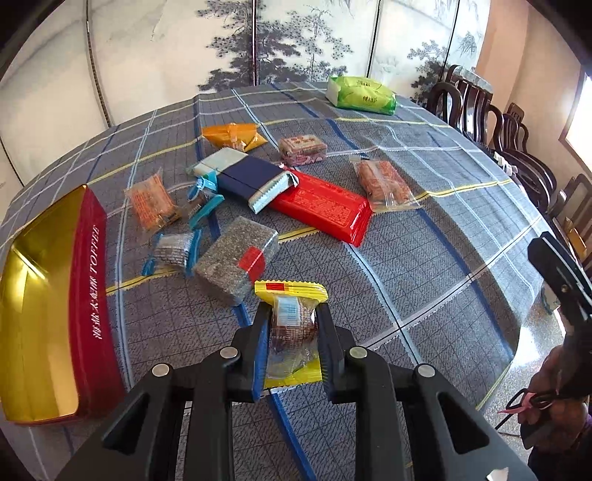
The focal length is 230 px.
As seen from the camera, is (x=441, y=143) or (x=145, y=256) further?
(x=441, y=143)

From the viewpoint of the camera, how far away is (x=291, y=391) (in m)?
0.12

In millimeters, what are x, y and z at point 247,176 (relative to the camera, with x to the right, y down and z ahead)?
(-44, -70, 199)

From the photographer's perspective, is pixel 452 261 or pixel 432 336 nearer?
pixel 432 336

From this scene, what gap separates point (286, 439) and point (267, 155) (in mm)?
279

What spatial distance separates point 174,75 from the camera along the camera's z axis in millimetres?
436

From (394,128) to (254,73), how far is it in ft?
1.57

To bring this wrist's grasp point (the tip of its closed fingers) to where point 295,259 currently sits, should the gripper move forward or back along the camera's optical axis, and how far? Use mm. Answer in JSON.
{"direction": "forward", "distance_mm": 45}

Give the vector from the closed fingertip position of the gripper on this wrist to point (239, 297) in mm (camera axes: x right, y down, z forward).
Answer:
(-36, -5, 12)

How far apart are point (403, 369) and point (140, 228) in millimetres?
236

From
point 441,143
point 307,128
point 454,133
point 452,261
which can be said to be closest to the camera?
point 452,261

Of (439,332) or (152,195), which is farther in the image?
(152,195)

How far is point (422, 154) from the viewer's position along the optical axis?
29.8cm

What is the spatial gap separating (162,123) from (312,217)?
38.0 centimetres

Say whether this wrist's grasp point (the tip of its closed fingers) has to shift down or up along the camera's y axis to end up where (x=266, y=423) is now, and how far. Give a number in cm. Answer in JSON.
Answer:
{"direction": "down", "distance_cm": 6.8}

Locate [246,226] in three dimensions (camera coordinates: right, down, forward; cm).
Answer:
(-3.5, -1.8, 16.2)

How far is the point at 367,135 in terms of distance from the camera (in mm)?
309

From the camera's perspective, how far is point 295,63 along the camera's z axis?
21.66 inches

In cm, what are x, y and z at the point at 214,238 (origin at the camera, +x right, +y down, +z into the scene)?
(-6.8, -1.1, 18.4)

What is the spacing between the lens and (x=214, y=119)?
328mm

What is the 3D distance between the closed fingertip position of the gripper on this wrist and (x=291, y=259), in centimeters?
5.4

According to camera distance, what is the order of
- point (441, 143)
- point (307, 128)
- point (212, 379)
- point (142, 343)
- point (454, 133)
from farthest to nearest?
point (454, 133), point (441, 143), point (307, 128), point (142, 343), point (212, 379)

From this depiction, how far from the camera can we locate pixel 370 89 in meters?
0.35

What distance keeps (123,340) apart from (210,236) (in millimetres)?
115

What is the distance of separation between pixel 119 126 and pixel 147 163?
294mm

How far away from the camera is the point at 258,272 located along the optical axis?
15.6 cm

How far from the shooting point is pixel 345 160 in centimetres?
26.2
